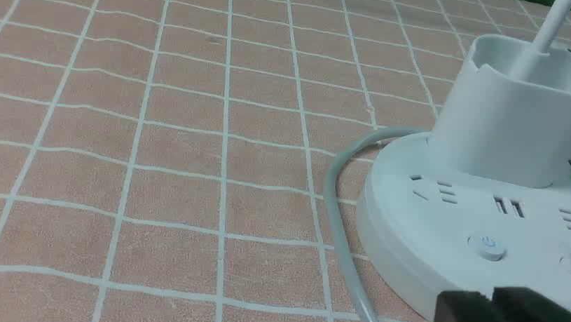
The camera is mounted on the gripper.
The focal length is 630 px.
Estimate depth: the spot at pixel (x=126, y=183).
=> approx. 31.3 centimetres
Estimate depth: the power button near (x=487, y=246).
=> approx. 28.6 centimetres
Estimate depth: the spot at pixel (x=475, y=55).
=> approx. 32.2 centimetres
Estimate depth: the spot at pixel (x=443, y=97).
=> approx. 46.3 centimetres
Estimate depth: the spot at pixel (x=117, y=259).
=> approx. 27.4 centimetres
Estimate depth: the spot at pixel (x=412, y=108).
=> approx. 44.0 centimetres
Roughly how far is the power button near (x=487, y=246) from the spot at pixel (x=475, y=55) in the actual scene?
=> approx. 9.7 centimetres
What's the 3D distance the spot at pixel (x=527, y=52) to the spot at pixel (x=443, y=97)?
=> approx. 13.7 centimetres
